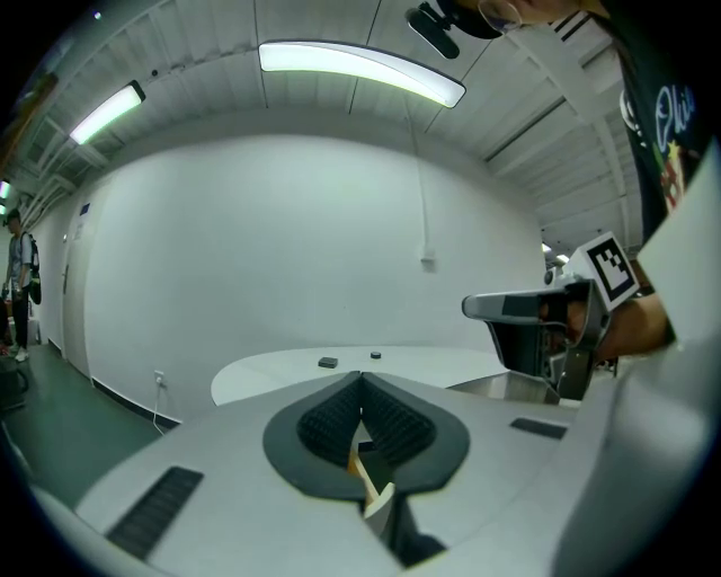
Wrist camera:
what is distance of the spot at pixel x=510, y=357 to the camera
[inches] Format: JSON
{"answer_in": 5.8}
Which is farther from the spot the photo was taken from, the spot at pixel x=454, y=182 or the spot at pixel x=254, y=273? Format: JSON
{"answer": "spot at pixel x=454, y=182"}
The spot at pixel x=302, y=142 closer than 20 inches to the lens? Format: JSON
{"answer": false}
Compute the norm of the vector from the spot at pixel x=454, y=182 to the spot at pixel x=475, y=284. [inches] Format: JSON
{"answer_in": 34.9}
